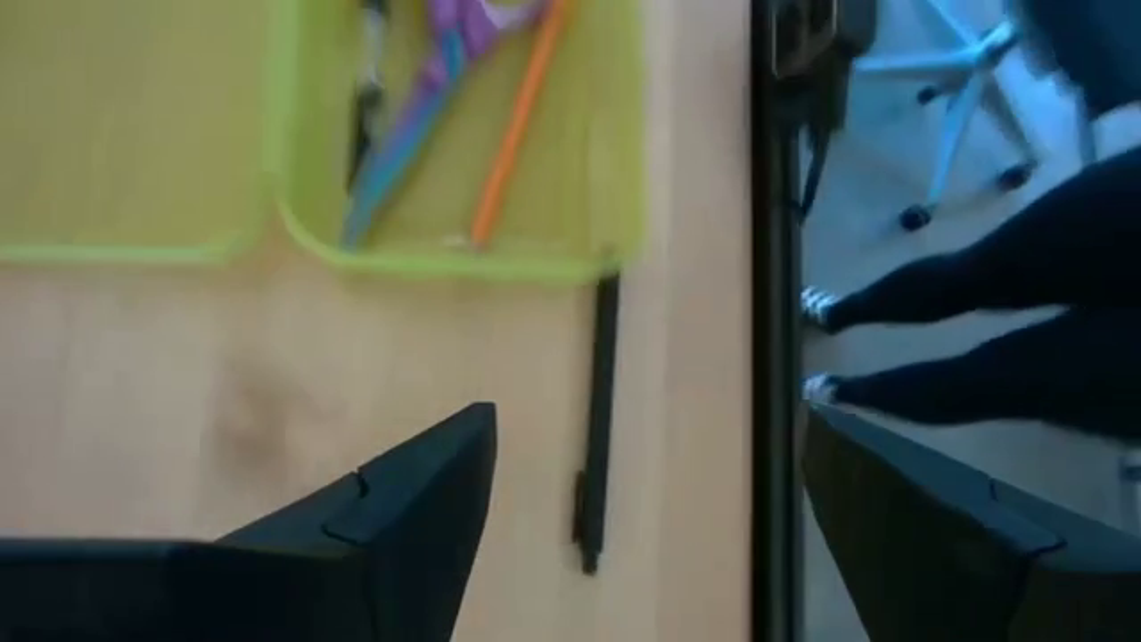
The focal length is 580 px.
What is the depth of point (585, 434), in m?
0.257
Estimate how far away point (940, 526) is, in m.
0.067
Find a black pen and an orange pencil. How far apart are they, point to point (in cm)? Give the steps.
Black pen: at (599, 419), depth ≈ 25.8 cm
Orange pencil: at (517, 123), depth ≈ 26.1 cm
Gap across the image ≈ 13.8 cm
Depth gap = 26.1 - 25.8 = 0.3 cm
Straight-line distance = √(gap across the image² + depth gap²) = √(13.8² + 0.3²) = 13.8 cm
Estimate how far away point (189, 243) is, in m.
0.222
